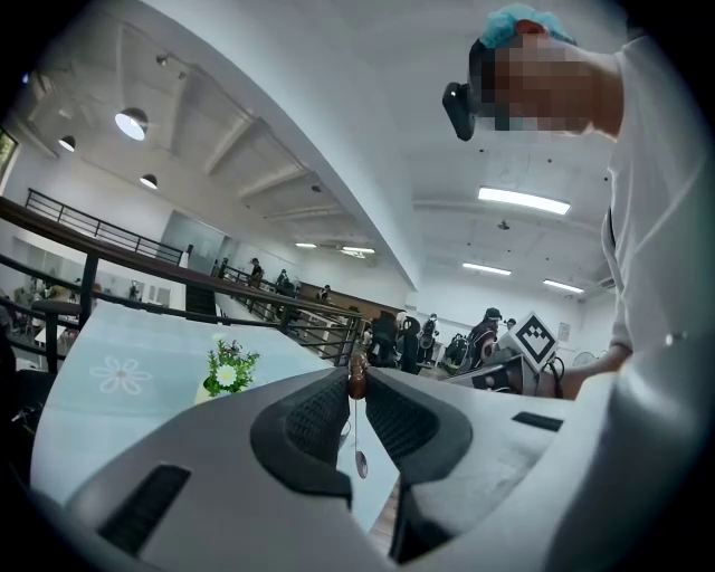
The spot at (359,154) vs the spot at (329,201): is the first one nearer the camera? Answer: Yes
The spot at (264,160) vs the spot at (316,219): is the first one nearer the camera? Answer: Yes
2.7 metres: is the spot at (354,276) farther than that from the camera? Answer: Yes
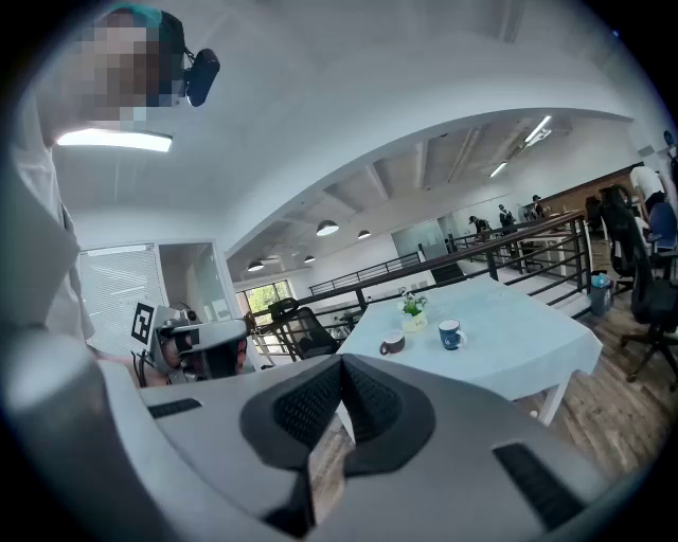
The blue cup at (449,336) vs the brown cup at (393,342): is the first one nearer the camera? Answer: Yes
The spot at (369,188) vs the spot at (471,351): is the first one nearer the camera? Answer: No
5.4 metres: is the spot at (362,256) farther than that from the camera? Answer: Yes
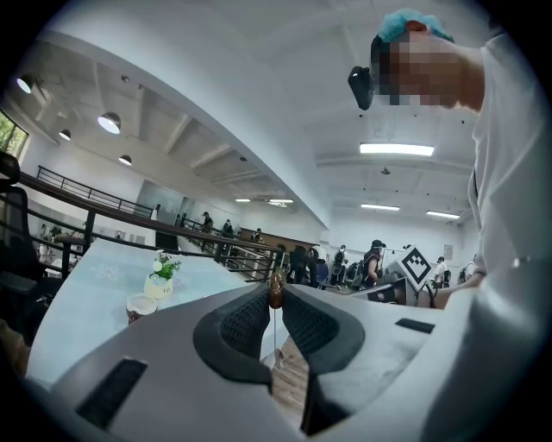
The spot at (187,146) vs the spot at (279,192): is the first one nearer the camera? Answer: Yes
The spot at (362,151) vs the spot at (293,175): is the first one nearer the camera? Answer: Yes
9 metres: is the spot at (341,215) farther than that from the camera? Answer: No
